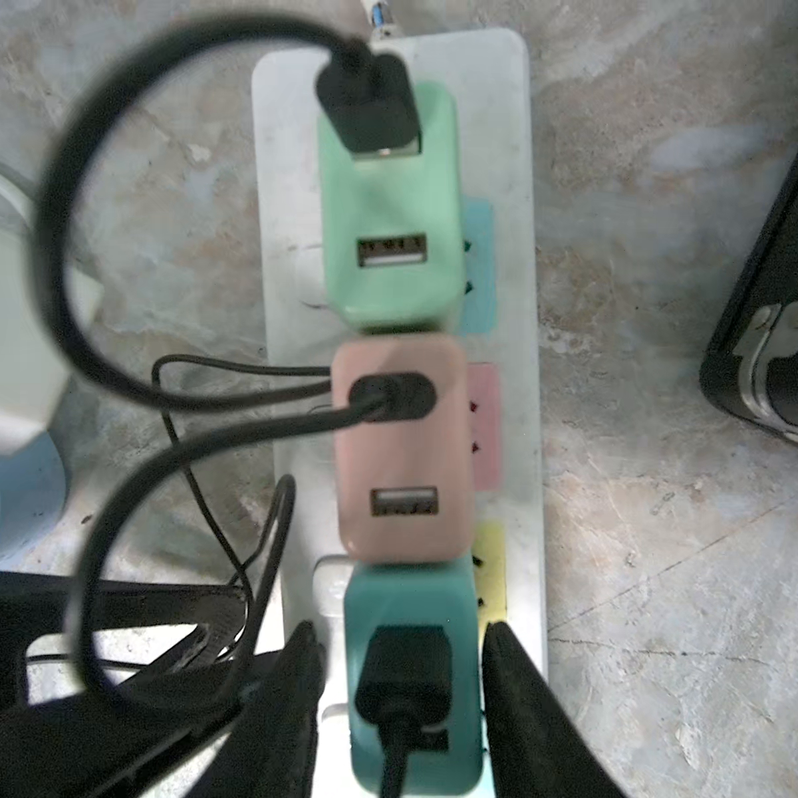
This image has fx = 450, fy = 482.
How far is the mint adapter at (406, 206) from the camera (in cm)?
8.0
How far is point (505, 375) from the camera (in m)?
0.125
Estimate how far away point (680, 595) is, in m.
0.155
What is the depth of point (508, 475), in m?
0.126
